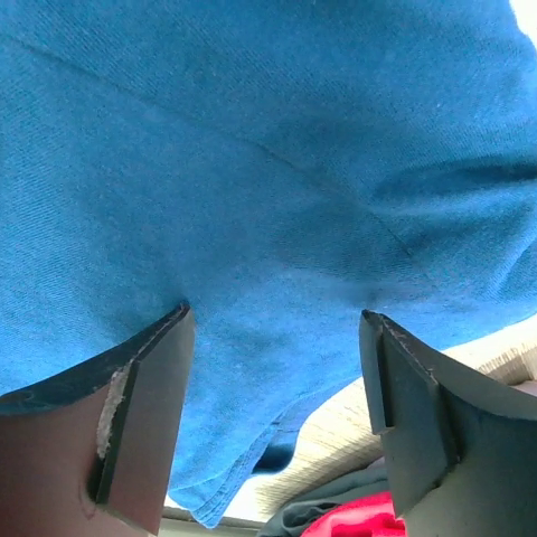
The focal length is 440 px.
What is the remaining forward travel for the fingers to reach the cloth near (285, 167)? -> 1.4 cm.
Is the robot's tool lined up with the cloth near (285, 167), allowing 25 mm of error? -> No.
